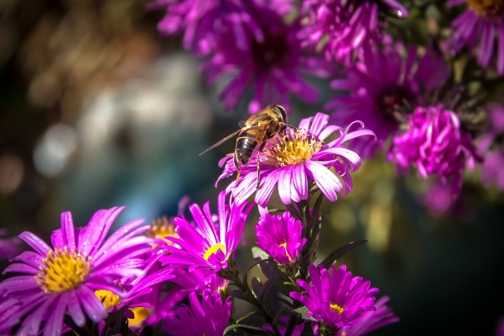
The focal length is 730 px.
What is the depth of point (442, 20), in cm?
17.6
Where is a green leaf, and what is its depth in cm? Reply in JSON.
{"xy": [340, 253], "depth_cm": 12.5}
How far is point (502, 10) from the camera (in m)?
0.172
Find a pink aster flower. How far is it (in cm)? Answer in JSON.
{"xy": [299, 164], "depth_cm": 13.1}
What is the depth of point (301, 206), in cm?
12.7
